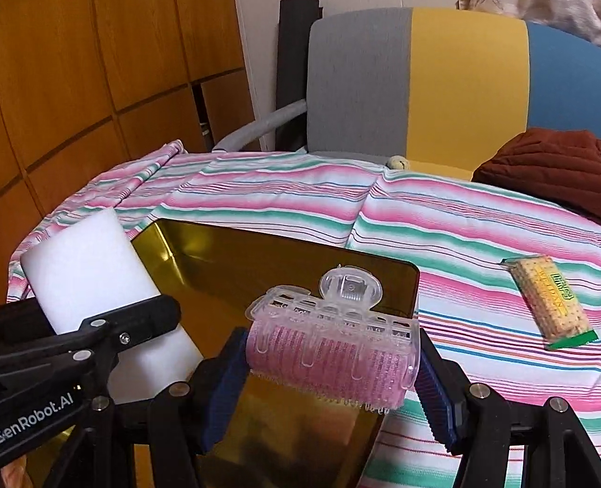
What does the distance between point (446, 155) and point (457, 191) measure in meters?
0.546

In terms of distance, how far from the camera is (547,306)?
16.8cm

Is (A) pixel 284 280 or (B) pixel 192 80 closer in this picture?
(A) pixel 284 280

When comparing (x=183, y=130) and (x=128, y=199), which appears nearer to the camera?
(x=128, y=199)

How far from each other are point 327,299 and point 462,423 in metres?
0.074

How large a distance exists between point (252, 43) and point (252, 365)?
1521 millimetres

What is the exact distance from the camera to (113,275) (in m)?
0.117

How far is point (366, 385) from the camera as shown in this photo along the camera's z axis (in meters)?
0.087

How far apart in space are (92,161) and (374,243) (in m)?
0.947

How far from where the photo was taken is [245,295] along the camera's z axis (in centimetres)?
24.9

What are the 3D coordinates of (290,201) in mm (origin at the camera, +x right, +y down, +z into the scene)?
(-13, -54, 364)

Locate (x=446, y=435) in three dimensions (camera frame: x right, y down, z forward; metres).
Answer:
(0.039, 0.052, 0.059)

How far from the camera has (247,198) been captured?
1.296 ft

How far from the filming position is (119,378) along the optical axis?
4.39 inches

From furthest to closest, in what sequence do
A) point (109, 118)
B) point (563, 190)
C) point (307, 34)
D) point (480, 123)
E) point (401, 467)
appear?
point (307, 34) → point (109, 118) → point (480, 123) → point (563, 190) → point (401, 467)

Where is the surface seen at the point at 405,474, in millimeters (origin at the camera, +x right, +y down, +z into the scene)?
(56, 130, 118)

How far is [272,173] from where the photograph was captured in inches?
17.48

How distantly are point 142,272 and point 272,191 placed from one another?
0.926 ft

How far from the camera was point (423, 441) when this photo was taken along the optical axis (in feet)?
0.432

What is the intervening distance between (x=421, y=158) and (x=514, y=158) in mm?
489

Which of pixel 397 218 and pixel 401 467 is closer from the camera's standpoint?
pixel 401 467

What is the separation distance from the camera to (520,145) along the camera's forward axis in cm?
37.6

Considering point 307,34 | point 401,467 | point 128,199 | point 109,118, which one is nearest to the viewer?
point 401,467
